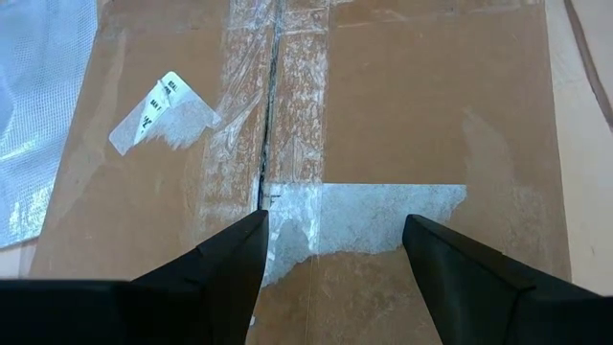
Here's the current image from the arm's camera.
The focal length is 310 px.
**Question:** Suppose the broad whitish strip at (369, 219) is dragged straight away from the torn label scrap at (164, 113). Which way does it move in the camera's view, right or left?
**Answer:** Right

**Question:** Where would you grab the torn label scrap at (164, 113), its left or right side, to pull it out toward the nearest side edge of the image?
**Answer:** Left

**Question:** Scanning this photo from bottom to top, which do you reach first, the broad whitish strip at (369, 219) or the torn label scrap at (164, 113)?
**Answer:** The broad whitish strip

